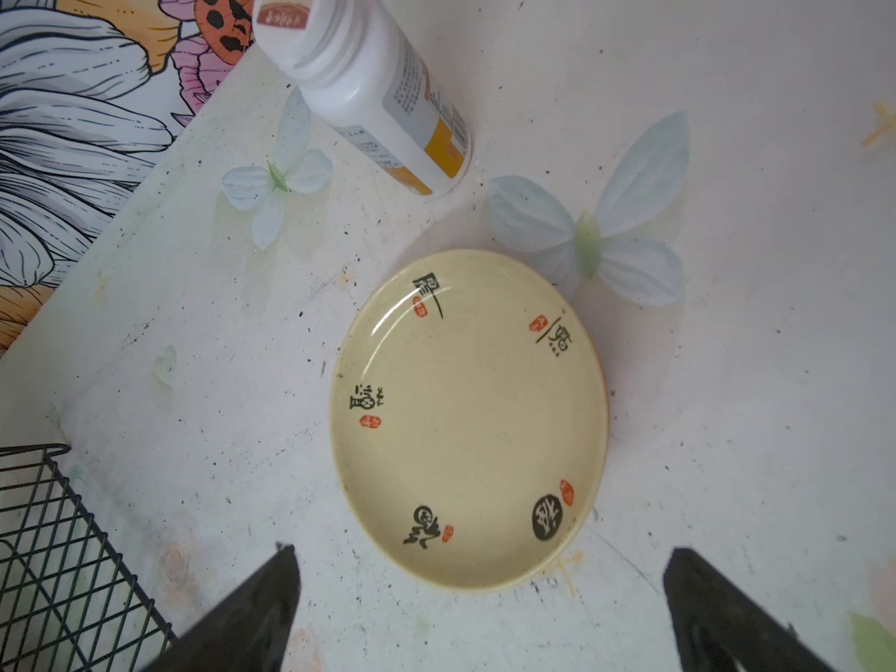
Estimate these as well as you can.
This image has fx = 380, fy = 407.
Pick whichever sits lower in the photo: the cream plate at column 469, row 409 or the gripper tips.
the gripper tips
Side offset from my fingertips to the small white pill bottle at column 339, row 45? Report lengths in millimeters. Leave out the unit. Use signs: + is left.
51
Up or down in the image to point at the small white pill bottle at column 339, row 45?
up
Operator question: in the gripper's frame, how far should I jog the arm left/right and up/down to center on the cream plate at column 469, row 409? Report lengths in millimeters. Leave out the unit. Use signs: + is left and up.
[5, -26]
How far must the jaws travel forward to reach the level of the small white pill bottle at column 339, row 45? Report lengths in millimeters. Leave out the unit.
111
